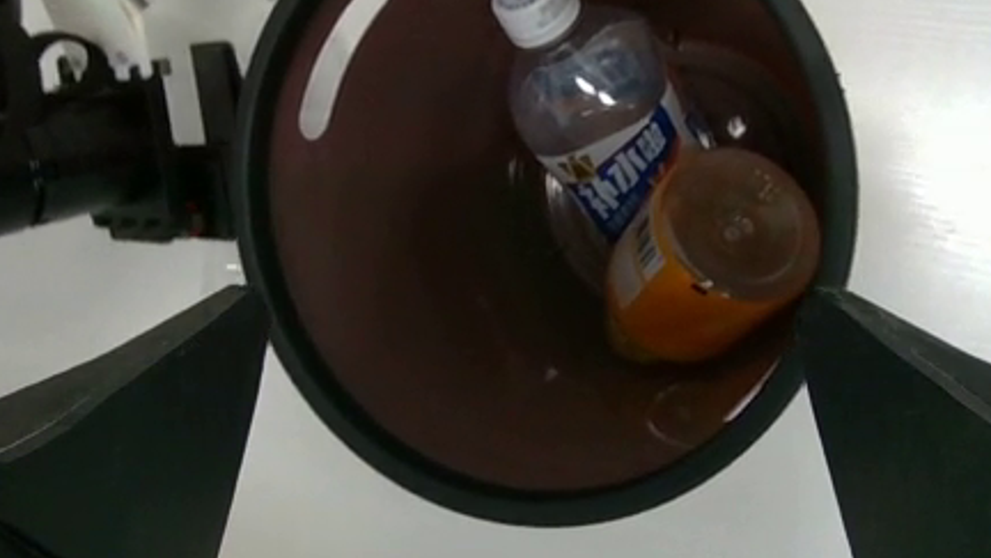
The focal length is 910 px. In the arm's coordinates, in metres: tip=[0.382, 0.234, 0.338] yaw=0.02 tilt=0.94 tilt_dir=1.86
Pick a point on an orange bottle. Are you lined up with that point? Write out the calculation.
Orange bottle: at (721, 253)
Where the gripper would land, going straight down: (710, 254)
Error right in the image ≈ 0.003 m
Error up in the image ≈ 0.000 m
Image right, in the arm's axes = (cos(yaw), sin(yaw)) = (cos(0.02), sin(0.02)) = (1.000, 0.020)
Image up, in the arm's axes = (-sin(yaw), cos(yaw)) = (-0.020, 1.000)
Move = error right * image right + error up * image up = 0.003 * (1.000, 0.020) + 0.000 * (-0.020, 1.000) = (0.003, 0.000) m
Target = tip + move = (0.382, 0.234) + (0.003, 0.000) = (0.385, 0.234) m
Distance to move = sqrt(0.003^2 + 0.000^2) = 0.003 m
Lined up (within 0.02 m)? 0.003 < 0.02, so yes
